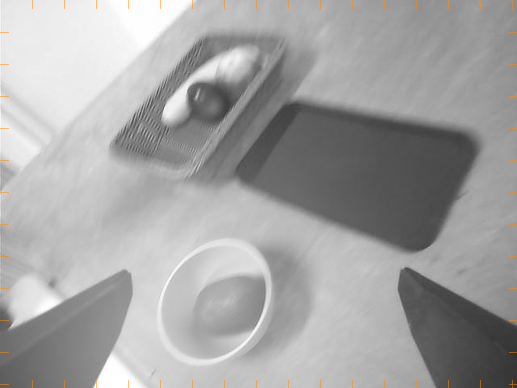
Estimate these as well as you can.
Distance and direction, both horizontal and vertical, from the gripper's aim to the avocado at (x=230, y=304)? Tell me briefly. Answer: It needs 3.3 cm left and 15.3 cm down.
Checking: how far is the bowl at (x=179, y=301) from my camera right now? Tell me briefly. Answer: It's roughly 38.1 cm from the lens.
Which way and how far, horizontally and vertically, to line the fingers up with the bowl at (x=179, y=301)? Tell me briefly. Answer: It needs 8.9 cm left and 17.1 cm down.
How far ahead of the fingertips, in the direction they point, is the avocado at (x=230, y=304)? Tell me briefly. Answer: About 18.2 cm.
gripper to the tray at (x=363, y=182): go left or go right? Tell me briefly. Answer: It's right for the tray at (x=363, y=182).
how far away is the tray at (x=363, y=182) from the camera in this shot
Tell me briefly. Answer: About 42.2 cm.
